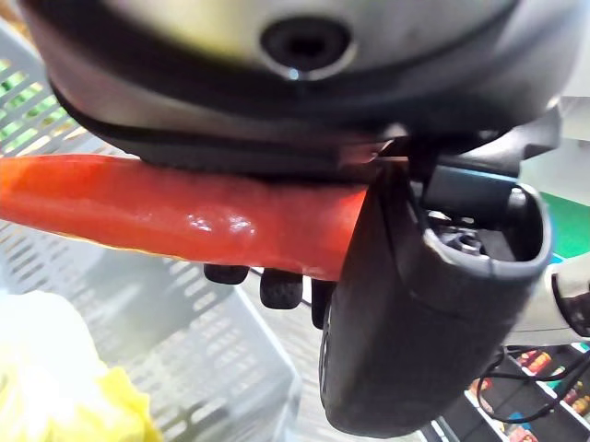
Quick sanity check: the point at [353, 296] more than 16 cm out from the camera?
no

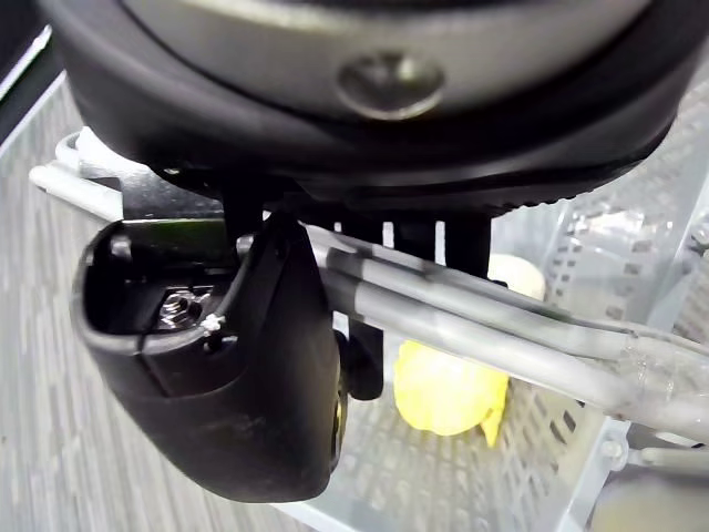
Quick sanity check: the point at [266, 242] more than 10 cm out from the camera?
no

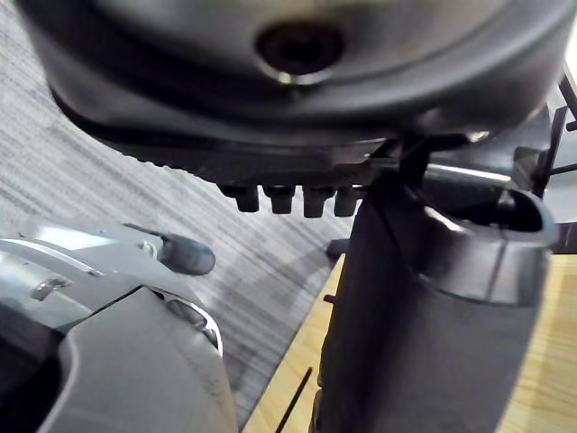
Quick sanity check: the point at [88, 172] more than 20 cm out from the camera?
yes

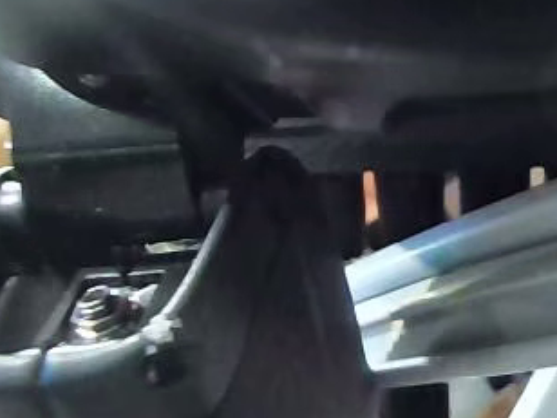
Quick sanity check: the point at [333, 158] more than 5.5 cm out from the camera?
yes

